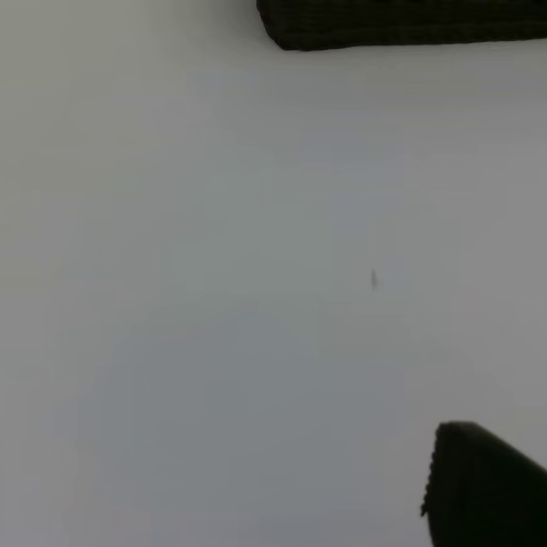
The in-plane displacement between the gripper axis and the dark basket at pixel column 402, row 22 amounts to 0.14 m right and 0.05 m up.
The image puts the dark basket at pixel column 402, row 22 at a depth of 0.46 m.
